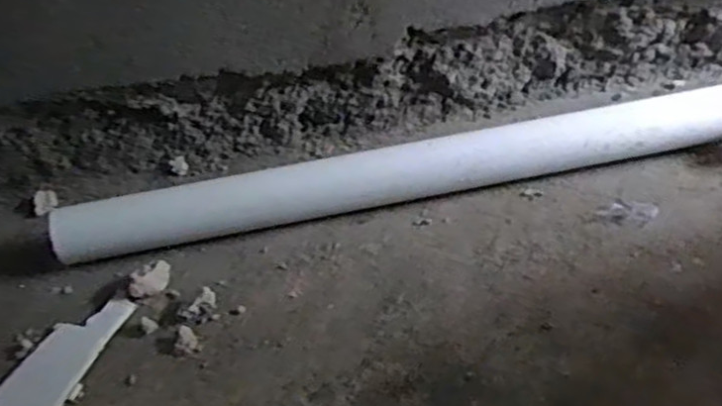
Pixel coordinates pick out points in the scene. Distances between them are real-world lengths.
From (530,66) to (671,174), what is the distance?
1.125ft

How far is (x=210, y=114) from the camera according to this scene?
4.622ft

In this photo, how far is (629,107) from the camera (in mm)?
1262

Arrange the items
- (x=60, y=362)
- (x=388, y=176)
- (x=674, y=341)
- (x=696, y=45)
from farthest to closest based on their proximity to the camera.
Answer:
(x=696, y=45), (x=388, y=176), (x=60, y=362), (x=674, y=341)

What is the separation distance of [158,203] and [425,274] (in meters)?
0.447

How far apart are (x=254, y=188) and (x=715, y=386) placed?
2.386 feet

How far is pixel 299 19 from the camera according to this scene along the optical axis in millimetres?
1326

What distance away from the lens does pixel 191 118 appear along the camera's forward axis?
140.3cm

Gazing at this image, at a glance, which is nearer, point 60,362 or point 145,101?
point 60,362

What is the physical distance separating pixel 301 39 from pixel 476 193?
0.404m

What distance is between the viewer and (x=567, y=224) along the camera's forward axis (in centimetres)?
121.2

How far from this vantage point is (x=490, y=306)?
1.090 metres

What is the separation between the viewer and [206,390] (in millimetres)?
1055

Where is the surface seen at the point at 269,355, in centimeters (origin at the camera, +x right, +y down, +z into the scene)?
(-12.7, 21.2, 109.5)

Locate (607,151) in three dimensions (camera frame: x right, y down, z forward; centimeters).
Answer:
(40.5, -8.5, 128.2)

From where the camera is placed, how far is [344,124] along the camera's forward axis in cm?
146.2

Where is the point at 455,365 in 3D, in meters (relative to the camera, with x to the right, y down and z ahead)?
(0.122, 0.211, 1.015)

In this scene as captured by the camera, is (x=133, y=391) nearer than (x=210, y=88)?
Yes

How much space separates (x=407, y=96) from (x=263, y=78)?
26.6cm

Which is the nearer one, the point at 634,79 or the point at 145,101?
the point at 145,101

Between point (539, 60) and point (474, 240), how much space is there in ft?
1.442

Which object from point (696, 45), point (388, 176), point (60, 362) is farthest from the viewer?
point (696, 45)

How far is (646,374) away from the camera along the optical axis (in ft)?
3.161
